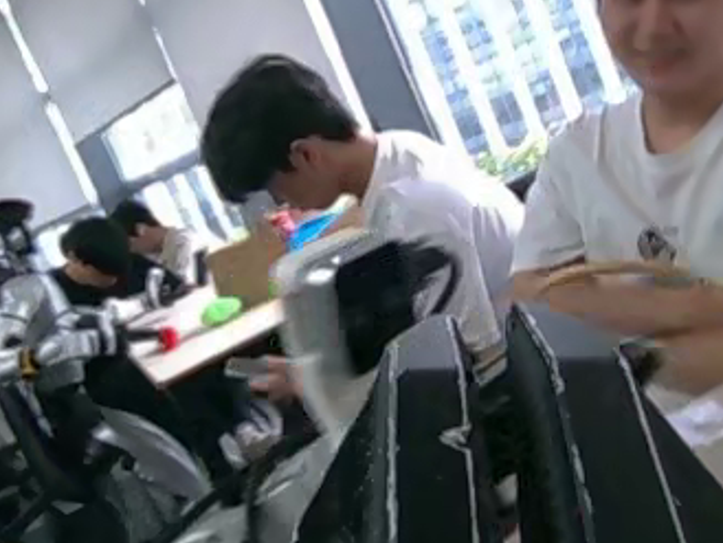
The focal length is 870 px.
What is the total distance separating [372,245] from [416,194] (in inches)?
34.99

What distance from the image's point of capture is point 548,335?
0.280 feet

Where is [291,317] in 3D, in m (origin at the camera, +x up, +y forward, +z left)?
(-0.017, 0.318, 0.025)

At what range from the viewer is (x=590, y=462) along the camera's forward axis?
6.8 cm

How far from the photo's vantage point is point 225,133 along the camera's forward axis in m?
1.20

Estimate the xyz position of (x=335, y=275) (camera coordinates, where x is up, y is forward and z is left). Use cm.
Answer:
(-0.1, 30.9, 0.9)

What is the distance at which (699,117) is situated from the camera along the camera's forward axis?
88.3 centimetres

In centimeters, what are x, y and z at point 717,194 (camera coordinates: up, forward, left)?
(7.9, 87.4, -36.7)

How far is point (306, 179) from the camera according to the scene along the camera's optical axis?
122.1 cm

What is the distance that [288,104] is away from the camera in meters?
1.19

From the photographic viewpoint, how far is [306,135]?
1196 mm

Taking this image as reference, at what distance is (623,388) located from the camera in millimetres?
76

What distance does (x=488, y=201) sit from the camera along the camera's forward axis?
4.190 ft

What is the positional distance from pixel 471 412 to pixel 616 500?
14 mm
